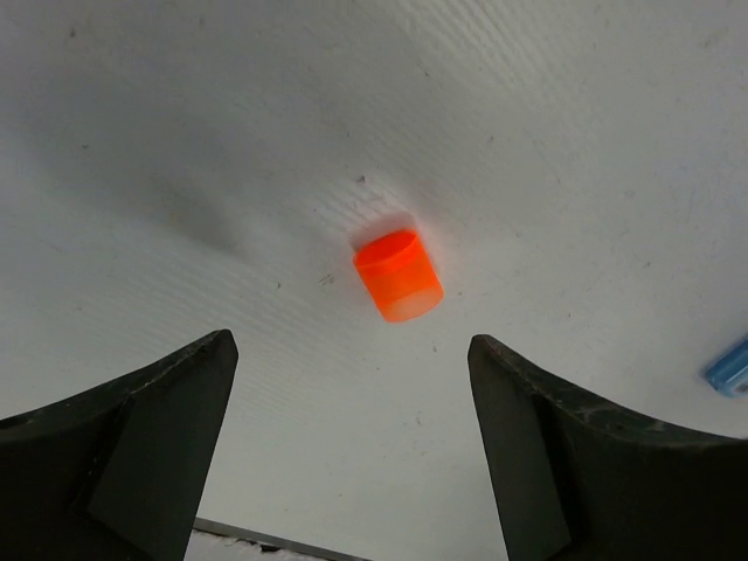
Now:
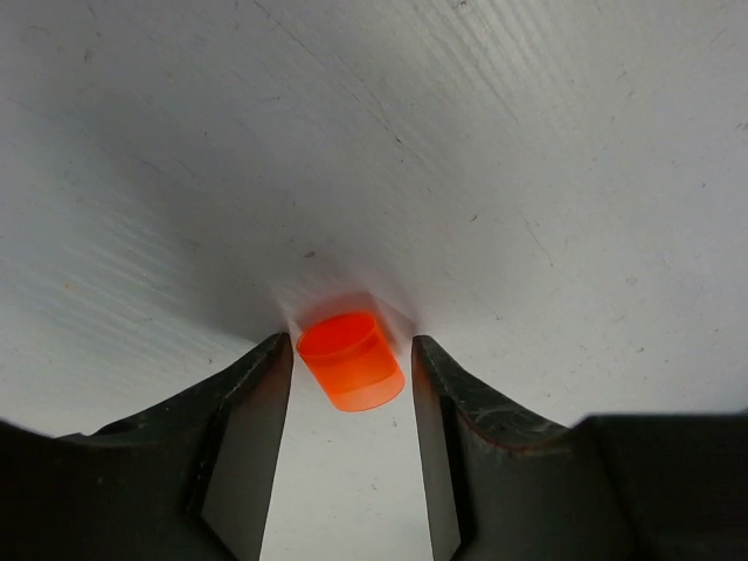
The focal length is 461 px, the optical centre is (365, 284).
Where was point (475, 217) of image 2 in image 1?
[491, 139]
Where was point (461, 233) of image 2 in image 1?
[481, 154]
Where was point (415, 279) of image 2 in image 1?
[446, 199]
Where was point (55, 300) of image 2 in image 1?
[161, 230]
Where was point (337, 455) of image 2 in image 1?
[385, 384]
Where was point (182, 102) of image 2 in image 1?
[267, 52]
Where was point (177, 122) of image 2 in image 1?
[262, 69]
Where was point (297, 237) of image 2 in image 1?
[350, 164]
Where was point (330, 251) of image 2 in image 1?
[376, 176]
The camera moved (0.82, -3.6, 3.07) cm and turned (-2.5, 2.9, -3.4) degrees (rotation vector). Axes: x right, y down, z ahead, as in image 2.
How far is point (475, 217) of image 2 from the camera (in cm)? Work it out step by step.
Same point in image 1: (491, 139)
Lens distortion: small
Without the rotation = (491, 139) rotated by (2.5, -2.9, 3.4) degrees = (477, 126)
Disparity in y = 126 - 217 = -91 px
Pixels from centre = 126 - 284 = -158 px
Depth = (focal length * move down - pixels from centre * move ahead) / disparity = (461 * (-3.6) - (-158) * 3.07) / (-91) = (-1659.6 - (-485.06)) / (-91) = -1174.54 / (-91) = 12.9 cm
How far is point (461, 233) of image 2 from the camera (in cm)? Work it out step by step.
Same point in image 1: (481, 154)
Lens distortion: small
Without the rotation = (481, 154) rotated by (2.5, -2.9, 3.4) degrees = (466, 140)
Disparity in y = 140 - 233 = -93 px
Pixels from centre = 140 - 284 = -144 px
Depth = (focal length * move down - pixels from centre * move ahead) / disparity = (461 * (-3.6) - (-144) * 3.07) / (-93) = (-1659.6 - (-442.08)) / (-93) = -1217.52 / (-93) = 13.1 cm
